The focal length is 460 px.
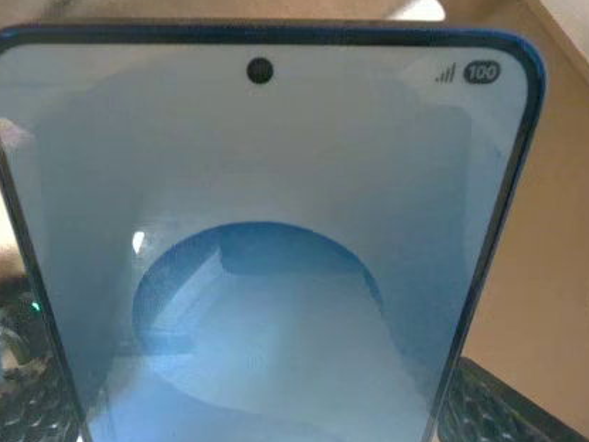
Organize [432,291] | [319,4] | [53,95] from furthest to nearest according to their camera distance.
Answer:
1. [319,4]
2. [432,291]
3. [53,95]

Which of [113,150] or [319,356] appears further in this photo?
[319,356]

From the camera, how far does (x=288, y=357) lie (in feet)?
0.28

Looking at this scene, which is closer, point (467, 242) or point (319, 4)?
point (467, 242)

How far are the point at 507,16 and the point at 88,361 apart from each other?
37.38 inches

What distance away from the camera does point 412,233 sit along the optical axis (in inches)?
2.92

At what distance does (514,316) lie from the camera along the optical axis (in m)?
0.86

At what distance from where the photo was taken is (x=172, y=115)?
6.2 cm

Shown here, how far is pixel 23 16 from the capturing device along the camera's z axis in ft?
0.62

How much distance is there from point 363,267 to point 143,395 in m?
0.05

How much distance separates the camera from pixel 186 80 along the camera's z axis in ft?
0.20

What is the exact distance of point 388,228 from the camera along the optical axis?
7.3 centimetres

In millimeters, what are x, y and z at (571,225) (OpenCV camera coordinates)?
(484, 9, 828)

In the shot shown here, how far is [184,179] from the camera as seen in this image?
0.07 meters

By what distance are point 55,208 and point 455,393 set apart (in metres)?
0.08

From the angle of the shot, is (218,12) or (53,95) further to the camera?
(218,12)

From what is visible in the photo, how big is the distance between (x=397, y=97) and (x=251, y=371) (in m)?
0.06

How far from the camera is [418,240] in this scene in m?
0.07

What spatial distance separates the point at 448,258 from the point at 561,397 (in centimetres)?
95.2

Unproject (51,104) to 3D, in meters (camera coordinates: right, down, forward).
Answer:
(-0.033, -0.016, 0.060)

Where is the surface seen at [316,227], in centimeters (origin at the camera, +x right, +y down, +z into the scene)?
(0.3, 0.1, 7.3)

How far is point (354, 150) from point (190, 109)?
0.078 feet

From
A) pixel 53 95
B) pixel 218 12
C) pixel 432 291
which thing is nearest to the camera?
pixel 53 95
